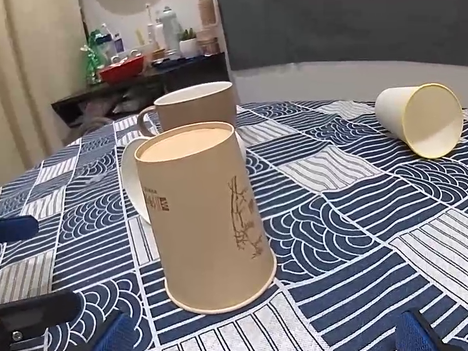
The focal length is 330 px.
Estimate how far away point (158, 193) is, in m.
0.143
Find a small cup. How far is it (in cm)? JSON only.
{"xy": [424, 116], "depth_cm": 27.2}
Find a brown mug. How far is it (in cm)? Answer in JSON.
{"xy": [212, 102], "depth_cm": 34.5}
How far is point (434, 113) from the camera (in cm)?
27.1
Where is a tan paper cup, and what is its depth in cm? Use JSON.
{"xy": [218, 262], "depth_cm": 15.8}
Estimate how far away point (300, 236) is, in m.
0.216
